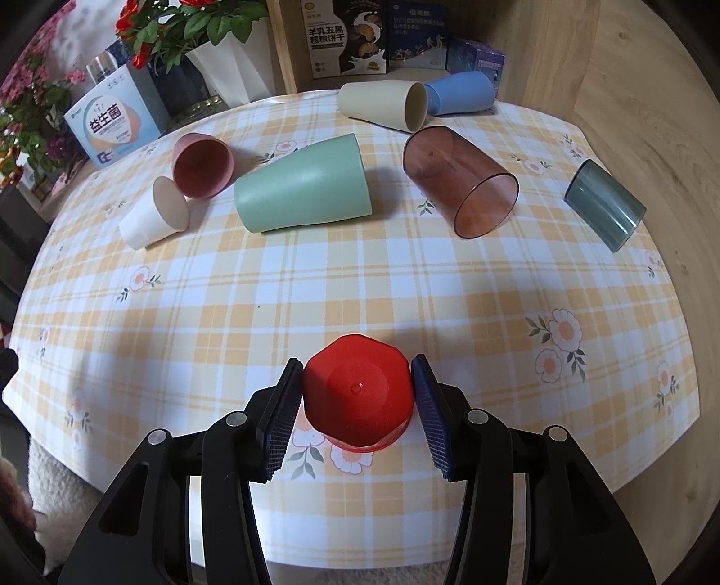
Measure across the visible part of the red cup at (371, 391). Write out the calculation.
Actual size ≈ 4.4 cm
Opposite edges: (303, 400), (411, 387)
Size in pixels = sqrt((411 - 303)^2 + (400 - 387)^2) = 109 px
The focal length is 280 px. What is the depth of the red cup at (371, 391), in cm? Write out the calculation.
Depth = focal length * actual size / size in pixels = 280 * 4.4 / 109 = 11.3 cm
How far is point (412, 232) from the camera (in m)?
0.231
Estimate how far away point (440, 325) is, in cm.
19.2
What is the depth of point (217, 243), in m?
0.241
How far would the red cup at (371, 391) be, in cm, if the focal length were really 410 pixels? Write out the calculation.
Depth = focal length * actual size / size in pixels = 410 * 4.4 / 109 = 16.6 cm
